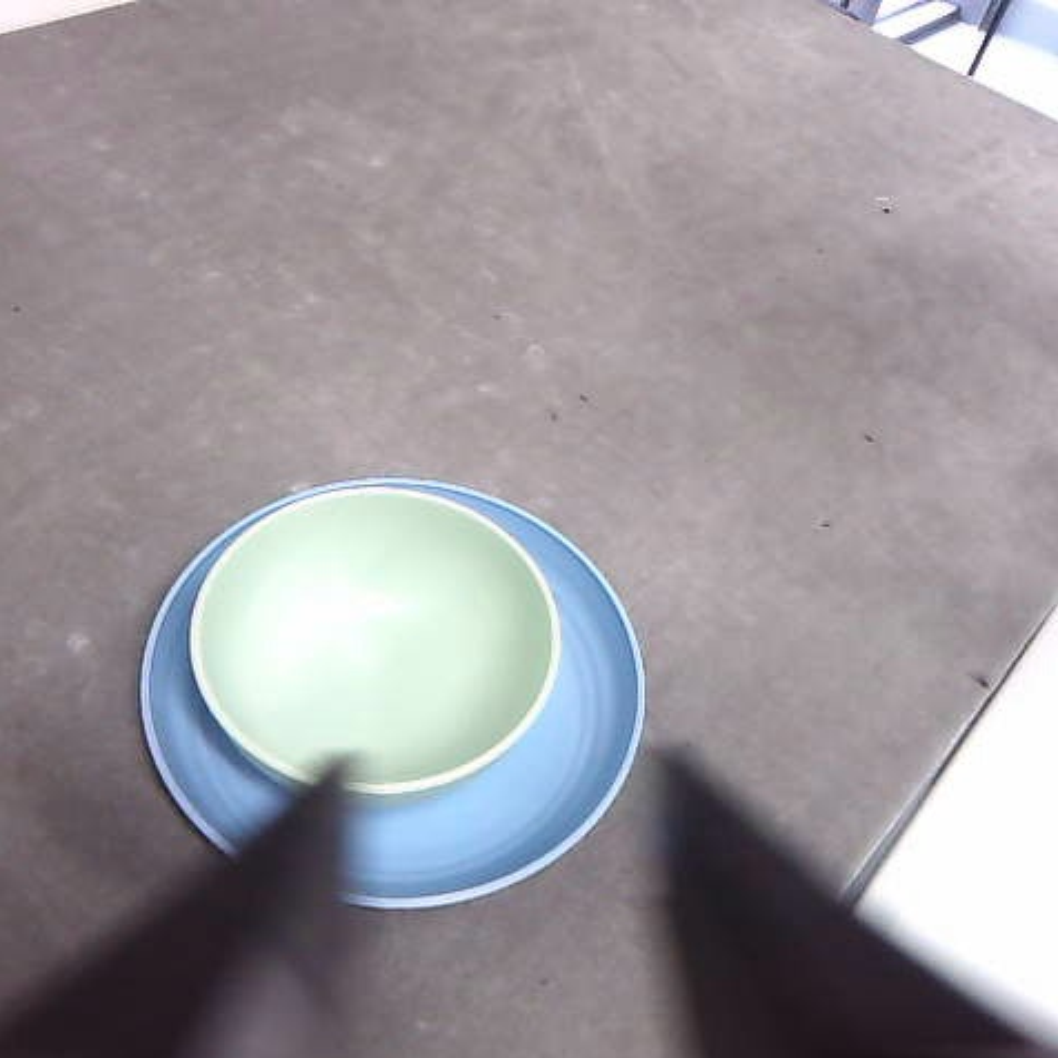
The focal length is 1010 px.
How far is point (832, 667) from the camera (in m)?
0.46
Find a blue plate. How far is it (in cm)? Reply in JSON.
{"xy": [454, 843], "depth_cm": 38.1}
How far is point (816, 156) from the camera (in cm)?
77.8
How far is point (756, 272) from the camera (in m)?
0.67
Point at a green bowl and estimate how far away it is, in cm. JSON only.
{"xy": [374, 623], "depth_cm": 43.7}
